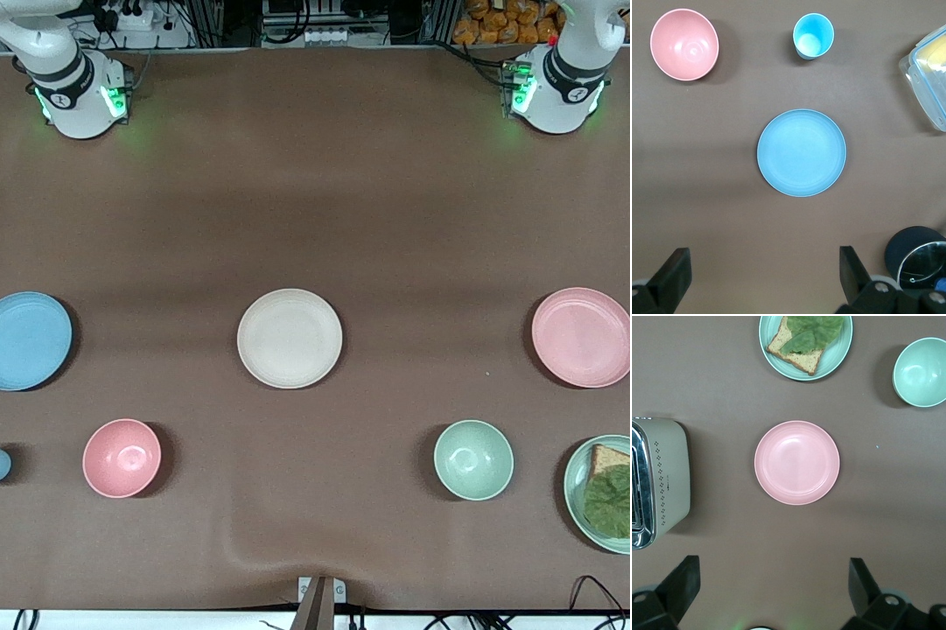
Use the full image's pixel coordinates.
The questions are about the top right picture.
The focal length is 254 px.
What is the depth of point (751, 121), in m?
0.581
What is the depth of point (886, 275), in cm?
64.8
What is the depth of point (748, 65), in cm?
56.0
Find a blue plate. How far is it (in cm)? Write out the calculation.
Location: (802, 152)
Edges: (757, 152), (846, 152)
Span in the image = 846 - 757 = 89 px
Physical span: about 20.5 cm
Depth = focal length * physical span / span in the image = 254 * 20.5 / 89 = 58.5 cm
